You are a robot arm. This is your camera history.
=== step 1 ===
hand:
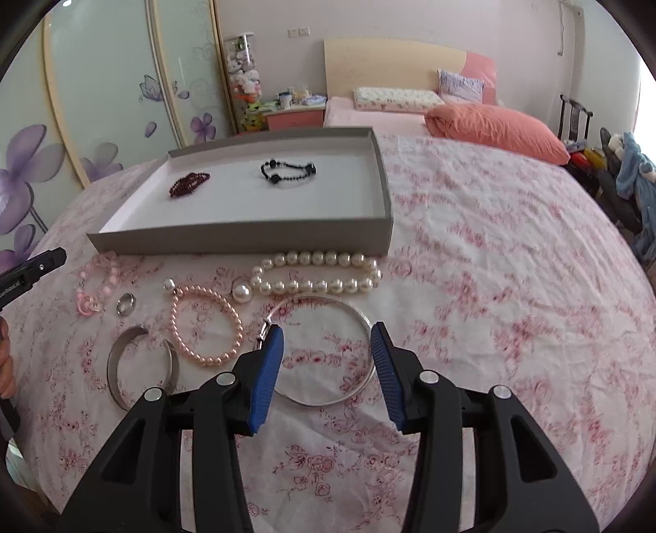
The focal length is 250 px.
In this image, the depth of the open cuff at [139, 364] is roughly 13 centimetres.
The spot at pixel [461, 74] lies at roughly 143 centimetres from the camera.
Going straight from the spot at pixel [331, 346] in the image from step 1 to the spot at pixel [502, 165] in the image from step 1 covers 37 centimetres.
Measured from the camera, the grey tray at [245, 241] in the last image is 18 centimetres away.
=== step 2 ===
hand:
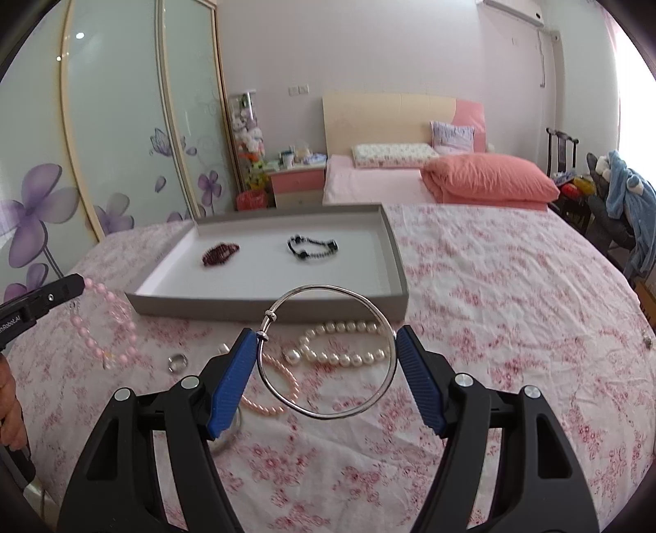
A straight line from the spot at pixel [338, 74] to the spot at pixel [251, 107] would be 79 centimetres long.
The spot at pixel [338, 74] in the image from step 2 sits 170 centimetres from the camera.
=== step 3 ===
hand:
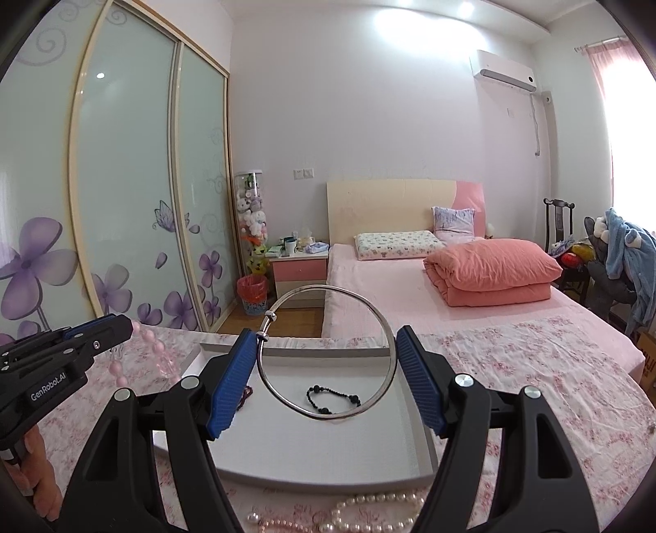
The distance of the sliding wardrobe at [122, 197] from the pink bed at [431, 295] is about 165 centimetres.
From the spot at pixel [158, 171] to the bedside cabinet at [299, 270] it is 128 centimetres.
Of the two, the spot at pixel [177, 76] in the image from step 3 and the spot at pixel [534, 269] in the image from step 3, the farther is the spot at pixel [177, 76] in the image from step 3.
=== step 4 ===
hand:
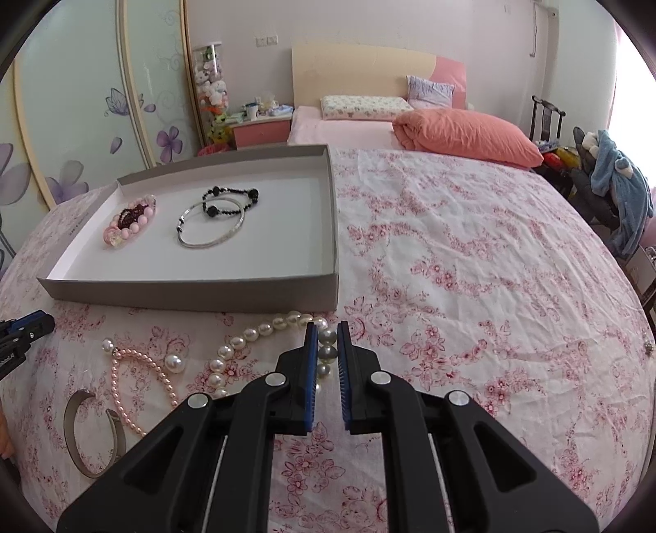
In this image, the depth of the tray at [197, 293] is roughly 14 centimetres.
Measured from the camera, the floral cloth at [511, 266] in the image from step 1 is 17 centimetres away.
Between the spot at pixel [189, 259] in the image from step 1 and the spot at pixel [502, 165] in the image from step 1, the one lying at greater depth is the spot at pixel [502, 165] in the image from step 1.
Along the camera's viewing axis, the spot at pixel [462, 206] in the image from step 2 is 43 centimetres out.
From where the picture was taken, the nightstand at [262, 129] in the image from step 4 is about 164 centimetres away.
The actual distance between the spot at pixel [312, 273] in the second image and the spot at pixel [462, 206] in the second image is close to 33 centimetres.
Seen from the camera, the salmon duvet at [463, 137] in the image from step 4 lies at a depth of 86 centimetres.
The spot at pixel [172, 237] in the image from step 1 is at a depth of 18 centimetres.
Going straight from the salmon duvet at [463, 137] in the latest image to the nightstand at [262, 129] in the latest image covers 140 centimetres.
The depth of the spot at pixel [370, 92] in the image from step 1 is 150 centimetres.
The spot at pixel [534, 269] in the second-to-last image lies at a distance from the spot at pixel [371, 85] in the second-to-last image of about 199 centimetres.
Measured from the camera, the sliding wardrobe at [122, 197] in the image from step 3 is 91 centimetres away.
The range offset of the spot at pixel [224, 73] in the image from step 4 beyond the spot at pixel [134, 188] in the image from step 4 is 125 centimetres.
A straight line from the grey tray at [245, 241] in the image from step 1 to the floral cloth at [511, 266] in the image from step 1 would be 21 centimetres long.
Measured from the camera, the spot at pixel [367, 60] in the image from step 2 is 160 centimetres away.
